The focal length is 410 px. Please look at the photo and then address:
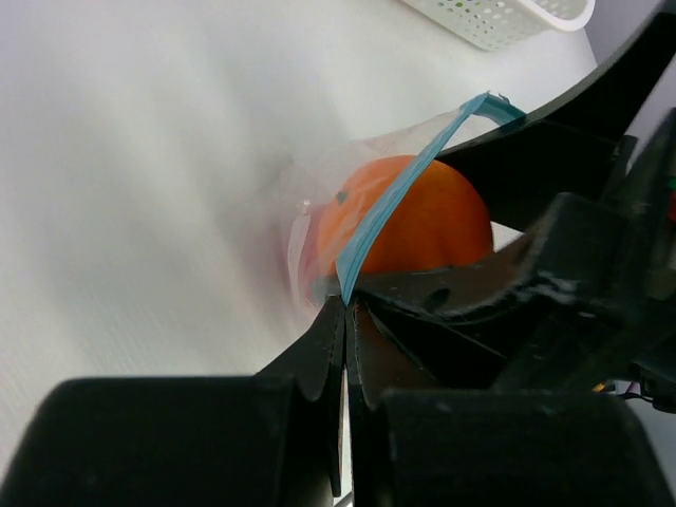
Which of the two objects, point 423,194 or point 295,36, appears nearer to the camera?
point 423,194

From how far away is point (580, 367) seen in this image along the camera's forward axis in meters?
0.09

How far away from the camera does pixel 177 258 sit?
0.26m

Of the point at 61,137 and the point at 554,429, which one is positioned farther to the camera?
the point at 61,137

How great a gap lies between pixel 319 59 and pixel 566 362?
0.31 metres

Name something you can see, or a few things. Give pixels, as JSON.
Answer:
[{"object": "zip-top bag", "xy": [317, 200]}]

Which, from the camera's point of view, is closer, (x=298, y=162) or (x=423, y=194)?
(x=423, y=194)

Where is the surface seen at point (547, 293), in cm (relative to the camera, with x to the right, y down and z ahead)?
(3.5, 0.7, 7.1)

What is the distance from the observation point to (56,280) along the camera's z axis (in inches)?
9.05

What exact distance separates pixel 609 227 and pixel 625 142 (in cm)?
10.4

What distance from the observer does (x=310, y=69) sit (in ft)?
1.07

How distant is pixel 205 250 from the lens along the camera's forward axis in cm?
27.2

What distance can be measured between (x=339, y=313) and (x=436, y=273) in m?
0.03

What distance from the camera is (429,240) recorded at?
5.83 inches

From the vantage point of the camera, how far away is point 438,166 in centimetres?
16.5

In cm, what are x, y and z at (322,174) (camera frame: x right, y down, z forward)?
(-1.6, -6.2, 32.1)

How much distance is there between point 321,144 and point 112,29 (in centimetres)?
15.6

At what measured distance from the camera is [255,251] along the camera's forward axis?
289mm
